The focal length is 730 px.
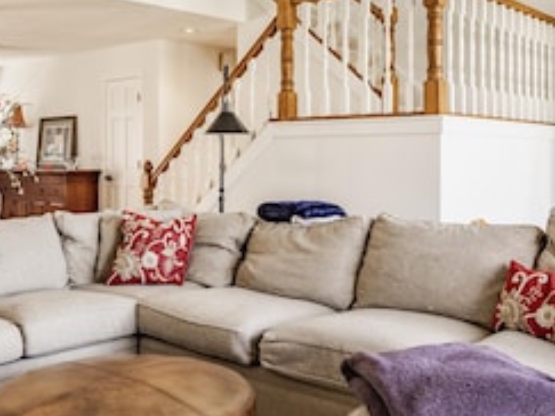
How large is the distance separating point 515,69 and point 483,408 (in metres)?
3.86

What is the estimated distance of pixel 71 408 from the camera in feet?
7.42

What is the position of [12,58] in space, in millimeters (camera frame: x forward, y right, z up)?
(9073, -3409, 1923)

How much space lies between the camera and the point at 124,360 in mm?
2768

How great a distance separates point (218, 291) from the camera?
370 centimetres

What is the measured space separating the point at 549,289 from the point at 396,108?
220cm

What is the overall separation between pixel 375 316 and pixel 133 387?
3.74 feet

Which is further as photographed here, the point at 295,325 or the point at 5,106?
the point at 5,106

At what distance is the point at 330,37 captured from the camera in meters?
5.75

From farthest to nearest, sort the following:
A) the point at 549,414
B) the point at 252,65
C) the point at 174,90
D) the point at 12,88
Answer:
the point at 12,88, the point at 174,90, the point at 252,65, the point at 549,414

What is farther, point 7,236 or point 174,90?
point 174,90

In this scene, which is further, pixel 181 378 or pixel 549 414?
pixel 181 378

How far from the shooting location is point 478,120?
484 cm

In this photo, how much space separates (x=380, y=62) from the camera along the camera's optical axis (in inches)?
241

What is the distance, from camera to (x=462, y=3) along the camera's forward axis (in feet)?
15.8

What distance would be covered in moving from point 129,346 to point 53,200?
4.69 metres

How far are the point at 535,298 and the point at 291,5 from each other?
336 centimetres

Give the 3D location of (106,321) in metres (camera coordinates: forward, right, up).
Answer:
(3.49, -0.82, -0.53)

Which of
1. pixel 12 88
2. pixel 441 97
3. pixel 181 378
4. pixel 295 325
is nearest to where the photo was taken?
pixel 181 378

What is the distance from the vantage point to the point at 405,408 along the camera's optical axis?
197 centimetres

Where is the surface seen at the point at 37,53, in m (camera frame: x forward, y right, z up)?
(8.64, -2.93, 1.88)

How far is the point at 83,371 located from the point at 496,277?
1.70m

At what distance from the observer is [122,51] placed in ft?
26.5
